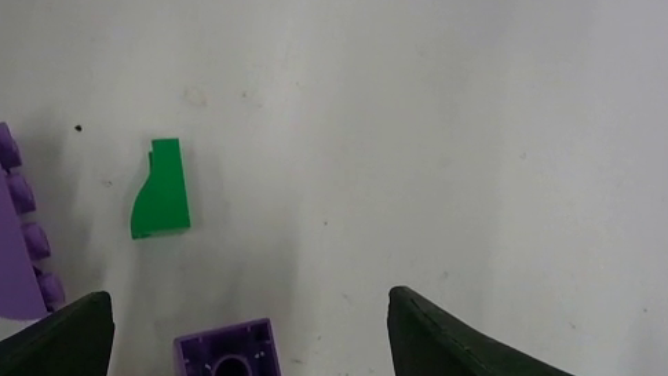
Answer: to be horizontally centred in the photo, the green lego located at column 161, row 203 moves right.
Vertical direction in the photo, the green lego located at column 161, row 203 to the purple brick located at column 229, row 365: down.
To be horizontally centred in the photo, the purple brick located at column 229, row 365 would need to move right.
